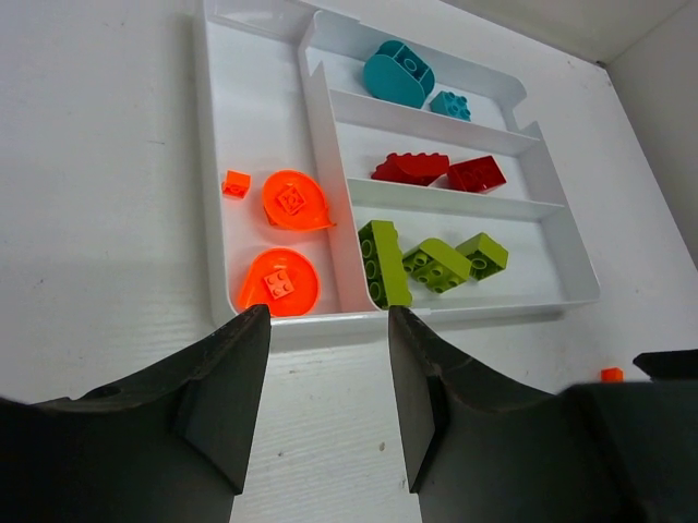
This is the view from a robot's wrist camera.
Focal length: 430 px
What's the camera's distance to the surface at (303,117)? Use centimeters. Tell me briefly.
34.8 cm or so.

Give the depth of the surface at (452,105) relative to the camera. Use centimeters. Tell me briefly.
It's roughly 41.1 cm from the lens.

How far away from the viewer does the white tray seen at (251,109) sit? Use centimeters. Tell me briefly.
The camera is 32.6 cm from the white tray seen at (251,109).

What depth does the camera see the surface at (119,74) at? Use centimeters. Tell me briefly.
Close to 28.7 cm.

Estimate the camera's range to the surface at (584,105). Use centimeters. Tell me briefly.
The depth is 61.8 cm.

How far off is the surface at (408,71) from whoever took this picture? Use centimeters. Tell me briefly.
Depth: 36.9 cm.

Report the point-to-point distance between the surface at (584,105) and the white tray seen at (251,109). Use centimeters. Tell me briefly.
Straight line: 52.2 cm.

